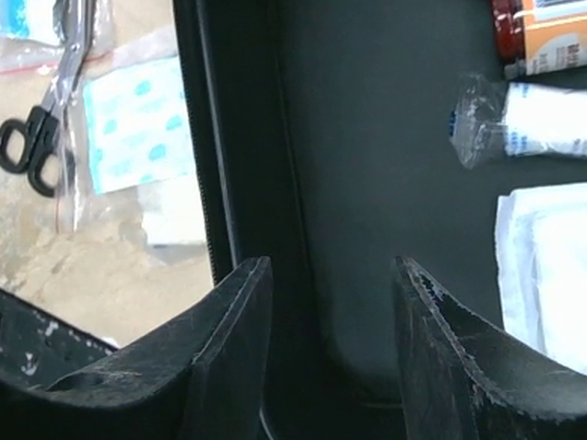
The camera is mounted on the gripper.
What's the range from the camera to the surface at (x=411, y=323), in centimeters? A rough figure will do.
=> Estimated at 11 cm.
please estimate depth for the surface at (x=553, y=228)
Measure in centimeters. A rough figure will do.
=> Its depth is about 25 cm.
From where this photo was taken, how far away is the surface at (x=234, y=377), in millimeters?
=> The surface at (x=234, y=377) sits about 98 mm away.
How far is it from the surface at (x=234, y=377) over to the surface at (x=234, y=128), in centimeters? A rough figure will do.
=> Looks like 16 cm.
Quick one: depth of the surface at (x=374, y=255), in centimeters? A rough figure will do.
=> Depth: 30 cm.
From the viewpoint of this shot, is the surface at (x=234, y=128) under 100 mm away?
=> no
